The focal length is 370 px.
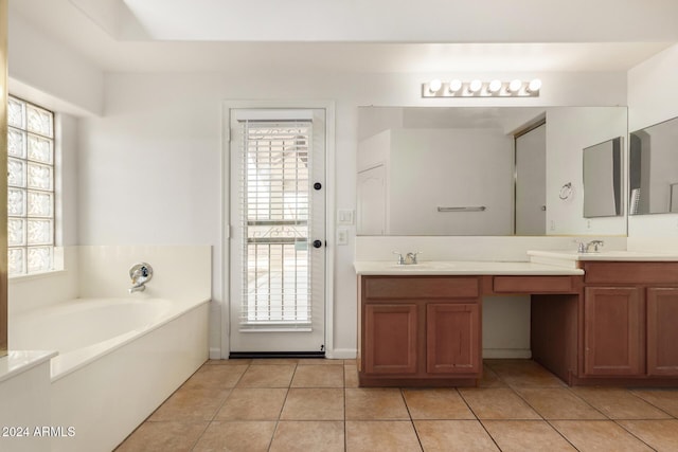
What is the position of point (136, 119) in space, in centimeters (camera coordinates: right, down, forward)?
(-158, -83, 285)

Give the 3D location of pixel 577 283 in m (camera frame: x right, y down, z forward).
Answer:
(1.51, 0.36, 2.32)

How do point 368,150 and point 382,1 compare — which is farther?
point 368,150

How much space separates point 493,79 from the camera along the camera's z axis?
2834 mm

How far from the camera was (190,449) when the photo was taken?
1.71 m

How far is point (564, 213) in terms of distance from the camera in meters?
2.84

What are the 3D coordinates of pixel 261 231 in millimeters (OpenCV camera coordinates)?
(-611, 42, 2873)

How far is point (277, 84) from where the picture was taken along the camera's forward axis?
285cm

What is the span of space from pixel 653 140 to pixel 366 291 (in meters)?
2.29

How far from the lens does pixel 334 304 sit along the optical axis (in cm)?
287

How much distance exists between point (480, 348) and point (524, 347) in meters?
0.87

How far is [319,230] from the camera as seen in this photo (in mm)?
2883

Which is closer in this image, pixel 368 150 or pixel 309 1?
pixel 309 1

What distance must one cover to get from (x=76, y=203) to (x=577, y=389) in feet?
12.5

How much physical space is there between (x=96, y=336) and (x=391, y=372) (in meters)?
2.05

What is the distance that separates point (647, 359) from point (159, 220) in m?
3.51

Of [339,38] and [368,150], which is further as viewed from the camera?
[368,150]

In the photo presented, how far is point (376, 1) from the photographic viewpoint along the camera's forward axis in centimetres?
236

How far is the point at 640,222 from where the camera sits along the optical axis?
2.67 m

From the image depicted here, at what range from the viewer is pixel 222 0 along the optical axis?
2334 millimetres

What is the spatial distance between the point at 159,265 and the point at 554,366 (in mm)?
3016
